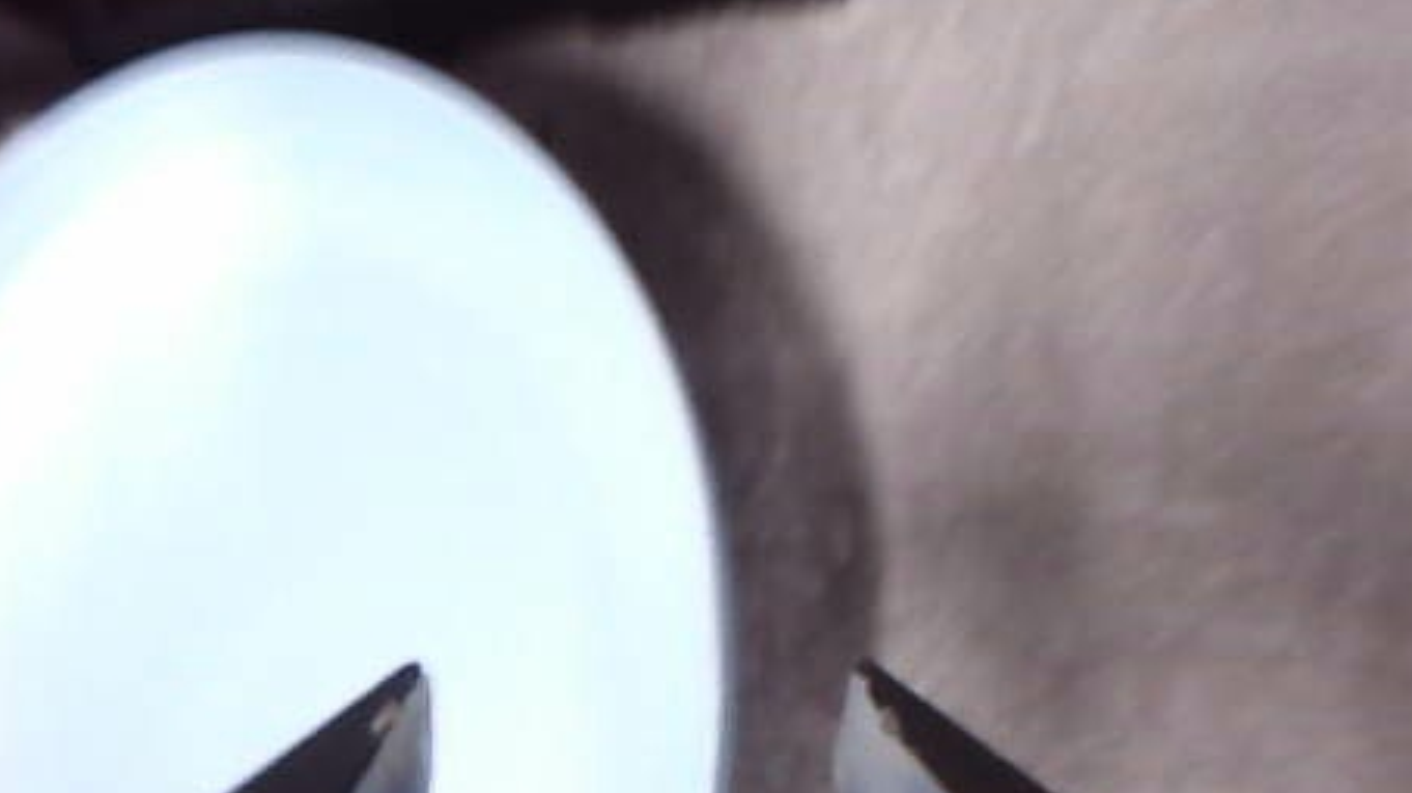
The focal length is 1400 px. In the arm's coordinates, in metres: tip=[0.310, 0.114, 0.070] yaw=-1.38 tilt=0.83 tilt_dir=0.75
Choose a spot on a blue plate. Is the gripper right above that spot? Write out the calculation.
Blue plate: pixel (216, 589)
Where the gripper would land: (858, 748)
Offset right in the image ≈ -0.116 m
Offset up in the image ≈ 0.031 m
Image right, in the arm's axes = (cos(yaw), sin(yaw)) = (cos(-1.38), sin(-1.38)) = (0.190, -0.982)
Image up, in the arm's axes = (-sin(yaw), cos(yaw)) = (0.982, 0.190)
Move = offset right × image right + offset up × image up = -0.116 × (0.190, -0.982) + 0.031 × (0.982, 0.190) = (0.008, 0.120) m
Goal = tip + move = (0.310, 0.114) + (0.008, 0.120) = (0.318, 0.234) m
Distance to move = √(0.008² + 0.120²) = 0.120 m
Lined up (within 0.02 m)? 0.120 ≥ 0.02, so no
